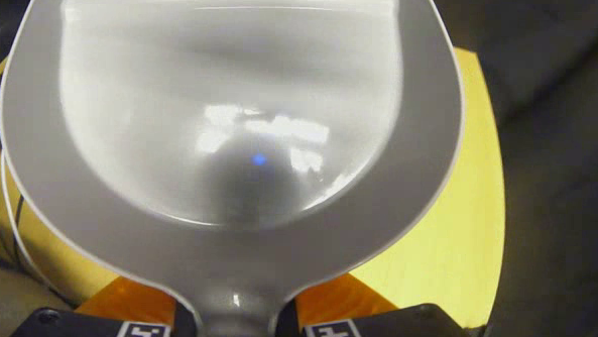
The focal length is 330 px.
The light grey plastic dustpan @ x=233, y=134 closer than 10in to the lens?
Yes.
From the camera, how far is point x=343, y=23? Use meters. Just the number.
0.153
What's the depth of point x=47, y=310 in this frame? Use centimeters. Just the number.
6.5
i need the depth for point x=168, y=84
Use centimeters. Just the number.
15.1
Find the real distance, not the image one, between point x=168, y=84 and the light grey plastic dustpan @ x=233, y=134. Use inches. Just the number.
1.8
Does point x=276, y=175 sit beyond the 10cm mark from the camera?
Yes.
